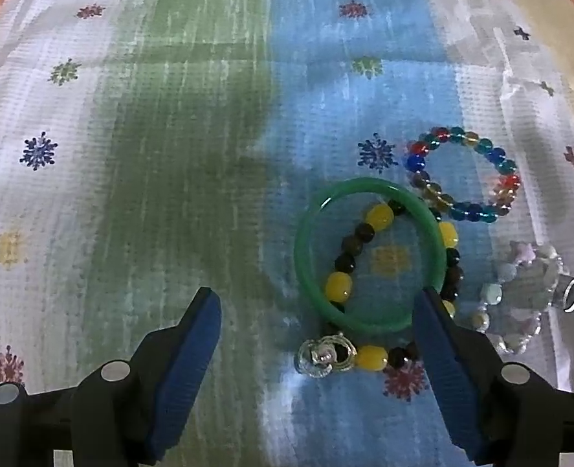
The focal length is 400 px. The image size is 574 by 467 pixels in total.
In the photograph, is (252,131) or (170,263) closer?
(170,263)

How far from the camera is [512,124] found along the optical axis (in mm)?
218

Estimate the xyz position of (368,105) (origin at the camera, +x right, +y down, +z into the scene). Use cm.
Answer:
(4.6, -7.3, 21.5)

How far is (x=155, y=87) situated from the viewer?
0.208 meters

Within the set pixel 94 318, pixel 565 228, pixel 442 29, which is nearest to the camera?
pixel 94 318

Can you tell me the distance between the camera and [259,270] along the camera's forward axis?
181 millimetres

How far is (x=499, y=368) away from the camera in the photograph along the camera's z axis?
0.078 meters

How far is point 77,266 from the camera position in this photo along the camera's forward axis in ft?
0.553

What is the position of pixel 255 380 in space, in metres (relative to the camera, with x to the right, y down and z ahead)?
(-0.014, 0.063, 0.163)

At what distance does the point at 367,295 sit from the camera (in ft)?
0.600

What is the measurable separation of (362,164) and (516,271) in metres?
0.102

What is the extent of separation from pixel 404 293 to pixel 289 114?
11.1cm

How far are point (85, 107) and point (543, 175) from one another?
277 millimetres

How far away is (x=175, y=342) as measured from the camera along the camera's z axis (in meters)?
0.095

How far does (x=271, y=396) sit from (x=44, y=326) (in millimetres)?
108

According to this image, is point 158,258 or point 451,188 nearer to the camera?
point 158,258

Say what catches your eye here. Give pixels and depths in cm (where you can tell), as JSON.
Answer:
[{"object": "yellow-and-black bead bracelet", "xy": [378, 218]}, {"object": "green bangle", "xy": [310, 283]}, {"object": "striped cloth", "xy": [207, 43], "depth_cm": 22.1}]

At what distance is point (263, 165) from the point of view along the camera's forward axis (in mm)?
199
